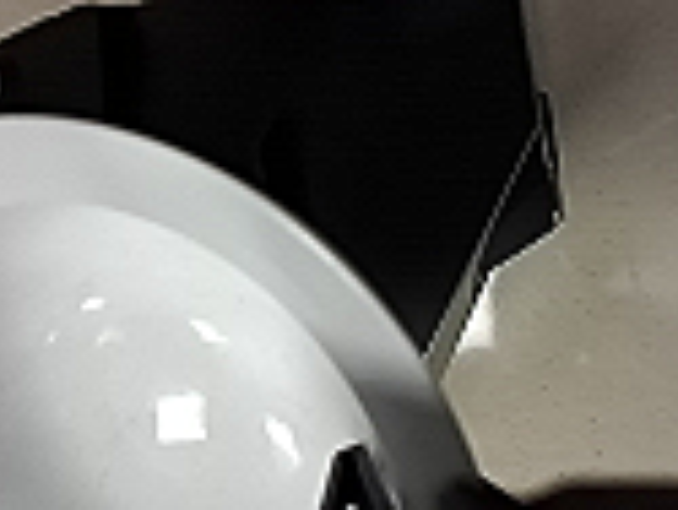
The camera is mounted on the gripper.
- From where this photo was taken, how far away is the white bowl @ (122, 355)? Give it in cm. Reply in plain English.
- It's about 16.0 centimeters away.
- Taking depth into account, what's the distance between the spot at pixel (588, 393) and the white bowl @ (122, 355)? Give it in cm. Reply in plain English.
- Just about 65.3 centimeters.
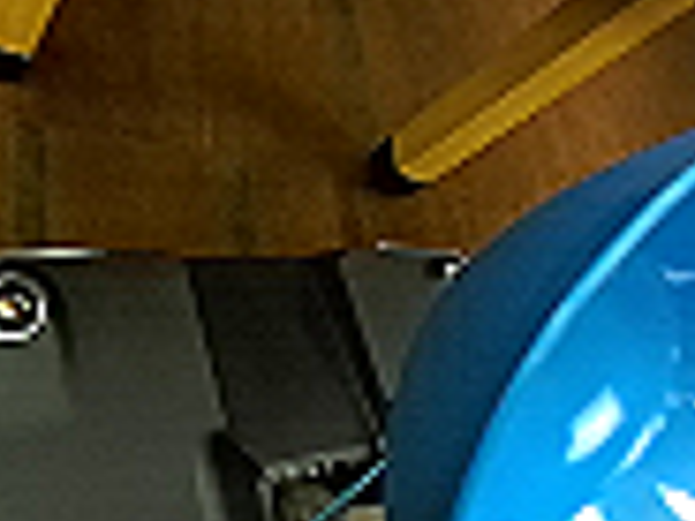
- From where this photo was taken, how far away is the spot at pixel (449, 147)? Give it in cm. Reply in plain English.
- It's about 114.1 centimeters away.
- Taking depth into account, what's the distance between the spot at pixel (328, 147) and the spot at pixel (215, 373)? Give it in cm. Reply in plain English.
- Just about 71.4 centimeters.
